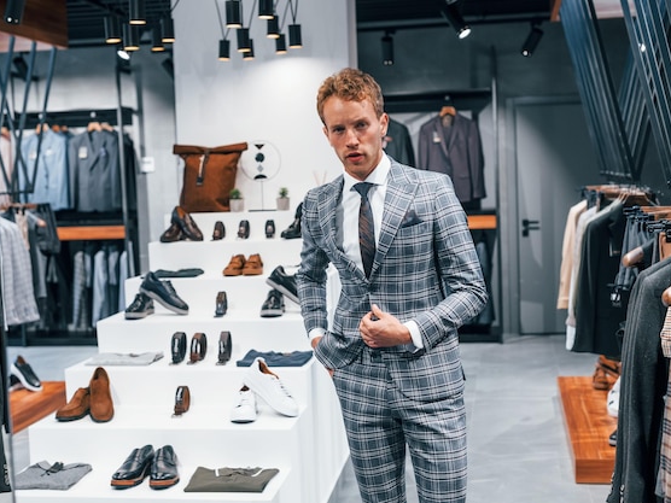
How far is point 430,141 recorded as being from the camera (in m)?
8.78

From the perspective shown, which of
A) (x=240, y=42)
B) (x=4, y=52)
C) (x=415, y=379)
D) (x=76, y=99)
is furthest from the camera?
(x=76, y=99)

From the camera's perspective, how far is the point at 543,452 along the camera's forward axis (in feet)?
16.9

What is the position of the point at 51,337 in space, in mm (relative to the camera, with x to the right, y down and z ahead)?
(-2935, 885, 9337)

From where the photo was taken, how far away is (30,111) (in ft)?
31.4

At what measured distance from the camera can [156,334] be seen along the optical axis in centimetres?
446

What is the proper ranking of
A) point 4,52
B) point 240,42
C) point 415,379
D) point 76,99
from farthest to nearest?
point 76,99, point 4,52, point 240,42, point 415,379

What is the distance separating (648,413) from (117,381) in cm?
244

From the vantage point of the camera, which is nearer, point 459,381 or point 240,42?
point 459,381

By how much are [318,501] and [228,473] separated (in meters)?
0.65

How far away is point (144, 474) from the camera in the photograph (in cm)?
350

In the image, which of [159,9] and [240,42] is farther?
[159,9]

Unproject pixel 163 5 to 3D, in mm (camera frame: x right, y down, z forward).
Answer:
(-1611, -2306, 8483)

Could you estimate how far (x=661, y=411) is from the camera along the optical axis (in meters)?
2.49

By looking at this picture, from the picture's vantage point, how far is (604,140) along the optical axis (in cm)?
713

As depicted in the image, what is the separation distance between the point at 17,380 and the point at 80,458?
2900 millimetres

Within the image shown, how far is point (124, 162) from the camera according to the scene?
919 cm

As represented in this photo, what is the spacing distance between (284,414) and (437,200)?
5.45 feet

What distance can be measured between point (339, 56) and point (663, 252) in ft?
12.3

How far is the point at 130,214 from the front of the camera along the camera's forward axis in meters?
9.13

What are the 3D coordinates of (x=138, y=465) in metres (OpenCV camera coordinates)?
(-0.76, 0.82, 3.48)

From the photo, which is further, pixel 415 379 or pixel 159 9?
pixel 159 9

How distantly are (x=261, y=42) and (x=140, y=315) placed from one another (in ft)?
8.42
